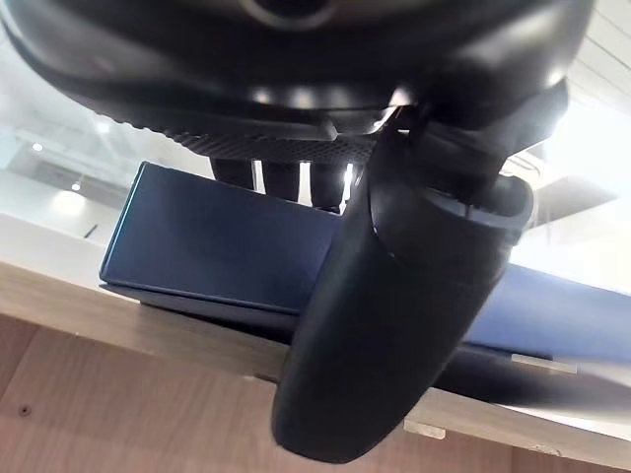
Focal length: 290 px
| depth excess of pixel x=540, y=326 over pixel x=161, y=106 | 5.7 cm |
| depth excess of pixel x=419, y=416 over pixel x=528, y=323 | 2.6 cm |
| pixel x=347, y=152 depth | 8.5 cm |
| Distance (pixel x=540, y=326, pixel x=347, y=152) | 9.2 cm |
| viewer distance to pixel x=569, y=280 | 11.6 cm |
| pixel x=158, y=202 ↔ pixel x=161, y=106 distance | 5.8 cm |
